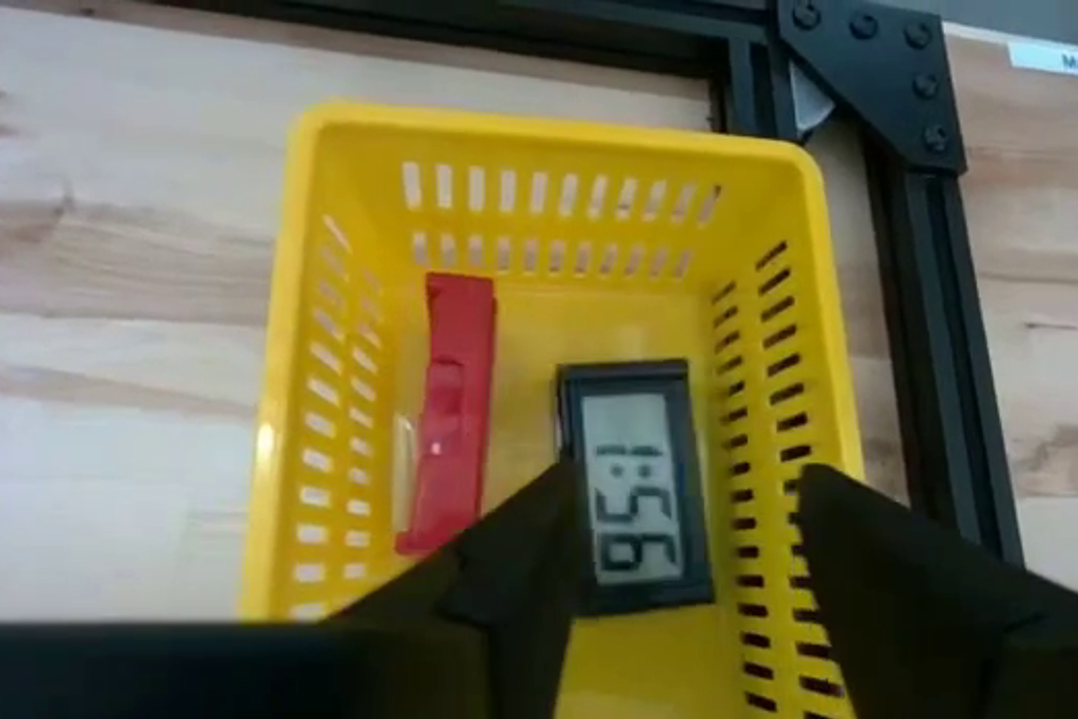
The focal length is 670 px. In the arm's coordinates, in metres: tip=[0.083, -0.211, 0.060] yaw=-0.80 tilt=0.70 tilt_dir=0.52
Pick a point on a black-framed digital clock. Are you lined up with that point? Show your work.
Black-framed digital clock: pixel (635, 490)
Where the gripper would land if lowered vertically: (634, 519)
Gap right in the image ≈ 0.000 m
Gap up in the image ≈ 0.007 m
Image right, in the arm's axes = (cos(yaw), sin(yaw)) = (cos(-0.80), sin(-0.80)) = (0.697, -0.717)
Image up, in the arm's axes = (-sin(yaw), cos(yaw)) = (0.717, 0.697)
Move = gap right × image right + gap up × image up = 0.000 × (0.697, -0.717) + 0.007 × (0.717, 0.697) = (0.005, 0.005) m
Target = tip + move = (0.083, -0.211) + (0.005, 0.005) = (0.088, -0.206) m
Distance to move = √(0.005² + 0.005²) = 0.007 m
Lined up (within 0.02 m)? 0.007 < 0.02, so yes
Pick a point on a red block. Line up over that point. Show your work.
Red block: pixel (449, 414)
Where the gripper would land if lowered vertically: (634, 519)
Gap right in the image ≈ -0.043 m
Gap up in the image ≈ 0.019 m
Image right, in the arm's axes = (cos(yaw), sin(yaw)) = (cos(-0.80), sin(-0.80)) = (0.697, -0.717)
Image up, in the arm's axes = (-sin(yaw), cos(yaw)) = (0.717, 0.697)
Move = gap right × image right + gap up × image up = -0.043 × (0.697, -0.717) + 0.019 × (0.717, 0.697) = (-0.016, 0.044) m
Target = tip + move = (0.083, -0.211) + (-0.016, 0.044) = (0.067, -0.167) m
Distance to move = √((-0.016)² + 0.044²) = 0.047 m
Already lined up (within 0.02 m)? 0.047 ≥ 0.02, so no
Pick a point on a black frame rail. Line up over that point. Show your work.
Black frame rail: pixel (940, 329)
Where the gripper would land if lowered vertically: (634, 519)
Gap right in the image ≈ 0.094 m
Gap up in the image ≈ 0.058 m
Image right, in the arm's axes = (cos(yaw), sin(yaw)) = (cos(-0.80), sin(-0.80)) = (0.697, -0.717)
Image up, in the arm's axes = (-sin(yaw), cos(yaw)) = (0.717, 0.697)
Move = gap right × image right + gap up × image up = 0.094 × (0.697, -0.717) + 0.058 × (0.717, 0.697) = (0.107, -0.027) m
Target = tip + move = (0.083, -0.211) + (0.107, -0.027) = (0.190, -0.238) m
Distance to move = √(0.107² + (-0.027)²) = 0.110 m
Already lined up (within 0.02 m)? 0.110 ≥ 0.02, so no
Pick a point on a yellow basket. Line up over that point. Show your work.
Yellow basket: pixel (341, 310)
Where the gripper would land if lowered vertically: (634, 519)
Gap right in the image ≈ -0.068 m
Gap up in the image ≈ 0.042 m
Image right, in the arm's axes = (cos(yaw), sin(yaw)) = (cos(-0.80), sin(-0.80)) = (0.697, -0.717)
Image up, in the arm's axes = (-sin(yaw), cos(yaw)) = (0.717, 0.697)
Move = gap right × image right + gap up × image up = -0.068 × (0.697, -0.717) + 0.042 × (0.717, 0.697) = (-0.017, 0.078) m
Target = tip + move = (0.083, -0.211) + (-0.017, 0.078) = (0.066, -0.133) m
Distance to move = √((-0.017)² + 0.078²) = 0.080 m
Already lined up (within 0.02 m)? 0.080 ≥ 0.02, so no
